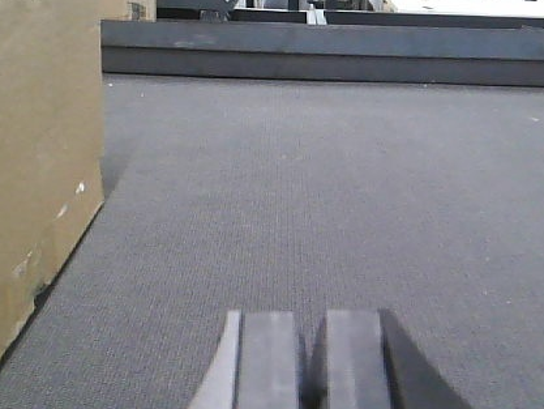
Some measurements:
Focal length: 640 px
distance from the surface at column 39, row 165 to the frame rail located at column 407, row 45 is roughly 665 millimeters
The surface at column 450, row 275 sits 451 millimeters from the camera.
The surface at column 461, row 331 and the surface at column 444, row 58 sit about 633 millimeters from each other.
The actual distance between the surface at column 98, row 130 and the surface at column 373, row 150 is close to 294 millimeters.
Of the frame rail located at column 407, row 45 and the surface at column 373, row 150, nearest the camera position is the surface at column 373, row 150.
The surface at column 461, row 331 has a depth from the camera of 390 millimeters.
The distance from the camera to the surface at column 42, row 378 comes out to 348 millimeters.
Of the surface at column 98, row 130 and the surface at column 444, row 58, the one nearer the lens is the surface at column 98, row 130.
